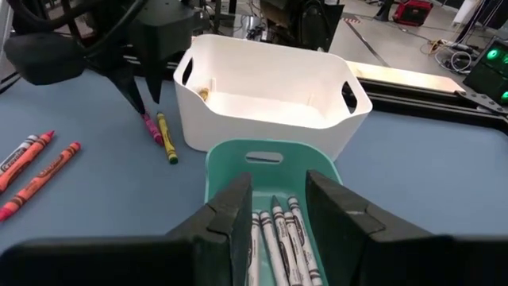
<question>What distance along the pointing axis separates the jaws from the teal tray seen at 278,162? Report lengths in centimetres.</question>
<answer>11.6</answer>
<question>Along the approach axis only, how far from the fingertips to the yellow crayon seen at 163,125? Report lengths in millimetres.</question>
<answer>184</answer>
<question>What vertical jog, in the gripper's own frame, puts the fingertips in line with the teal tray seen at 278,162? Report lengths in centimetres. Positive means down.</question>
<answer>4.4</answer>
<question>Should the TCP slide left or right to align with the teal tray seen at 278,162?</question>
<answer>right</answer>
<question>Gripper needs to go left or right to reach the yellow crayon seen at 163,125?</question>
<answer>left</answer>
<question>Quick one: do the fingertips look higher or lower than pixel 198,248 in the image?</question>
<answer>higher</answer>
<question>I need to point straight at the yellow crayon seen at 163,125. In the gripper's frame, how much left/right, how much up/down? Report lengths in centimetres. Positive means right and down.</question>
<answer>[-11.2, 3.0]</answer>
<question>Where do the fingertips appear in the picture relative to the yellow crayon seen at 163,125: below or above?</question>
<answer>below</answer>
